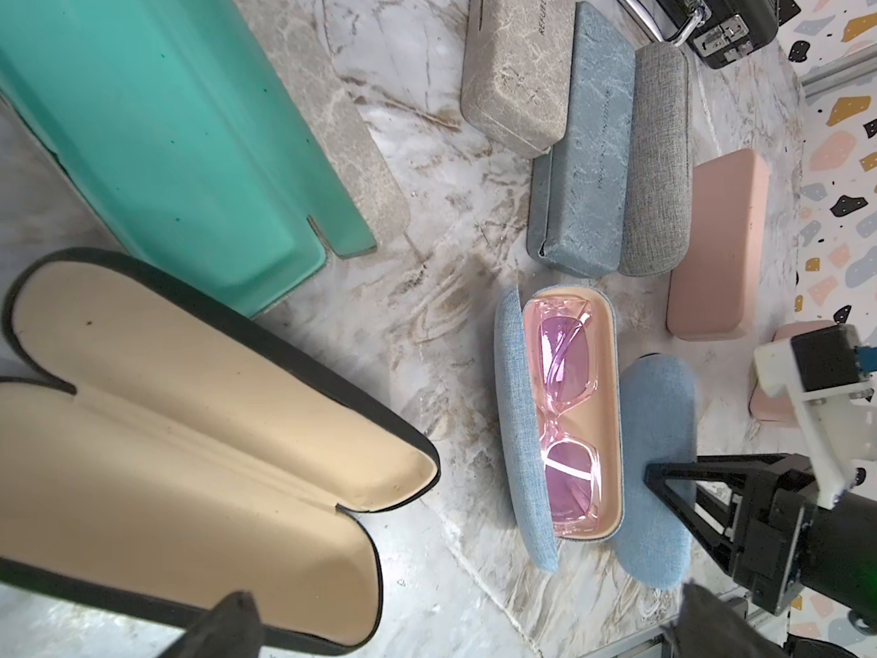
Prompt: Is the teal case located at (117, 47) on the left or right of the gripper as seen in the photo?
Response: left

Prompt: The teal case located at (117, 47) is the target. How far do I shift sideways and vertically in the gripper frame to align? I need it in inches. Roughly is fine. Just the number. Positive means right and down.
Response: -5, -4

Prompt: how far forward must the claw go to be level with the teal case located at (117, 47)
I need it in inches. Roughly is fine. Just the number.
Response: 5

